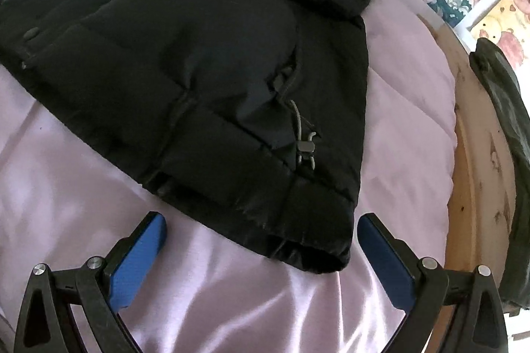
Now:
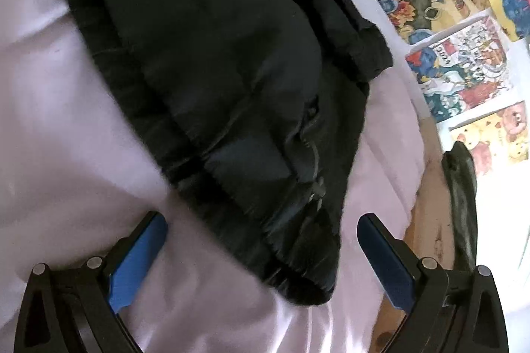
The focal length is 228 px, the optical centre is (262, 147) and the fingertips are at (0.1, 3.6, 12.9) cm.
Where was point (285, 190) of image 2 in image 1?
[256, 164]
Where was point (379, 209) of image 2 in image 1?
[415, 141]
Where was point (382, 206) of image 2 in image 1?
[416, 136]
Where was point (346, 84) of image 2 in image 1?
[337, 26]
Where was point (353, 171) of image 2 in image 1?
[368, 110]
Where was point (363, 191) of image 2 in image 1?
[388, 127]
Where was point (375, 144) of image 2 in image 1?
[389, 74]
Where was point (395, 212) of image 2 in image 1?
[435, 137]
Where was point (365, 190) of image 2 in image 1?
[390, 126]
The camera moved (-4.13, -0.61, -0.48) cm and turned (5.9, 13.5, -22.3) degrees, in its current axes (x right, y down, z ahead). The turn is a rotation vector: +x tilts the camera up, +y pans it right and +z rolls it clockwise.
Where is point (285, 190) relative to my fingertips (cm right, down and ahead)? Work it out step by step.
Match in image 1: (256, 164)
Lens distortion: small
Corrected for the turn = (256, 164) rotated by (-5.9, -13.5, 22.3) degrees = (191, 174)
Shift in x = 191 - 285 = -94 px
Pixels from centre = 191 - 262 = -71 px
Depth = (focal length * move right - pixels from centre * move ahead) / shift = (228 * (-4.13) - (-71) * (-0.48)) / (-94) = (-941.64 - 34.08) / (-94) = -975.72 / (-94) = 10.4 cm
Right of the camera = (x - centre x) * depth / focal length = (285 - 262) * 10.4 / 228 = 1.0 cm
Down from the camera = (y - centre y) * depth / focal length = (190 - 147) * 10.4 / 228 = 2.0 cm
From the fingertips = (right, down, depth) - fingertips = (1.0, 2.0, 10.4) - (0.1, 3.6, 12.9) = (0.9, -1.6, -2.5) cm
If I closed now, would that point be between the fingertips? no
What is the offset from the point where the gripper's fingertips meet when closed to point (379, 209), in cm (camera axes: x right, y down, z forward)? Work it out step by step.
Match in image 1: (415, 141)
Lens distortion: too large to triangulate
Depth by eye ≈ 23.0 cm
Right of the camera ≈ 13.5 cm
Down from the camera ≈ 7.2 cm
From the fingertips = (right, down, depth) - fingertips = (13.5, 7.2, 23.0) - (0.1, 3.6, 12.9) = (13.4, 3.6, 10.1) cm
If I closed now, would that point be between the fingertips? no
